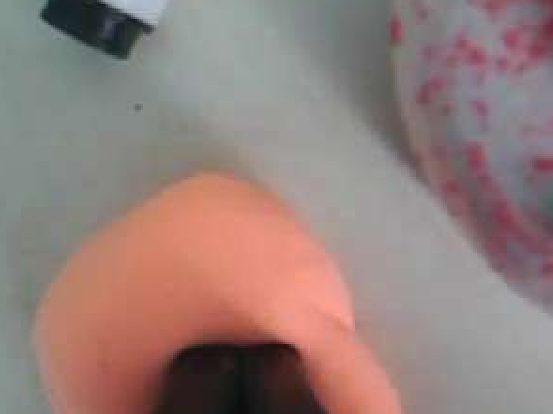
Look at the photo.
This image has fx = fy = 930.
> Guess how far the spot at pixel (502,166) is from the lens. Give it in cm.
9.0 cm
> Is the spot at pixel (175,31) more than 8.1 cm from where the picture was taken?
Yes
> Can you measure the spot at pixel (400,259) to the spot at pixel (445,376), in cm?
1.7 cm
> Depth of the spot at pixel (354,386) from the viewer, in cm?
12.1 cm
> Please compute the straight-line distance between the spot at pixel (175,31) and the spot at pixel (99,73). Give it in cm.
1.2 cm
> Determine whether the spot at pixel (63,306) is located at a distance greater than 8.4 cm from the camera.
Yes
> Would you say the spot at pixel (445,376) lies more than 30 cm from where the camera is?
No
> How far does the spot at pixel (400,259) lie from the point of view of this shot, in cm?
12.6 cm
